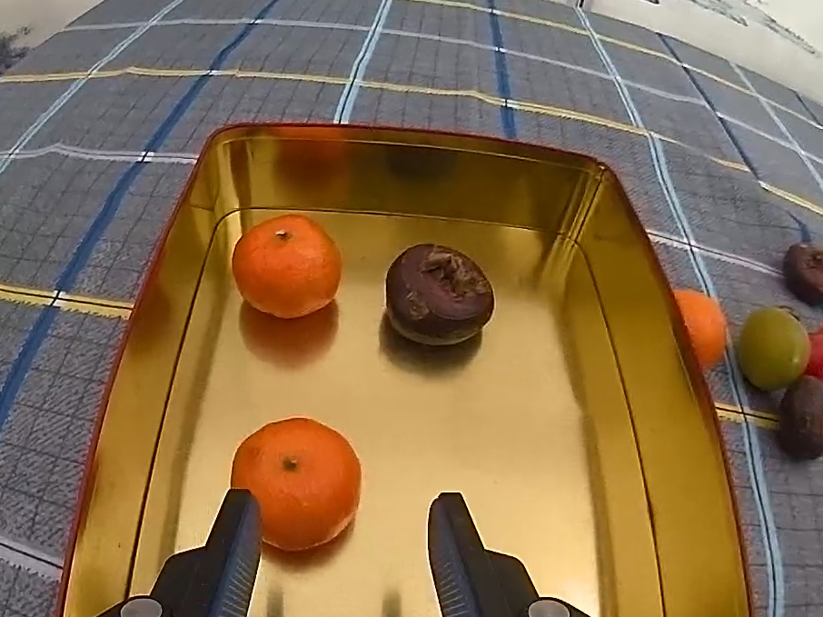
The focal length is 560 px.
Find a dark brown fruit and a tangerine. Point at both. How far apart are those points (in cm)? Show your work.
Dark brown fruit: pixel (437, 289), depth ≈ 20.2 cm
Tangerine: pixel (295, 465), depth ≈ 15.3 cm
Gap across the image ≈ 7.3 cm
Depth gap = 20.2 − 15.3 = 4.9 cm
Distance = √(gap across the image² + depth gap²) = √(7.3² + 4.9²) = 8.8 cm
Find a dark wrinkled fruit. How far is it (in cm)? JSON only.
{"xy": [805, 412], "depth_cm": 17.7}
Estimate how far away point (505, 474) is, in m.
0.188
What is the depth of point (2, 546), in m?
0.163
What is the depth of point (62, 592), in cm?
11.1
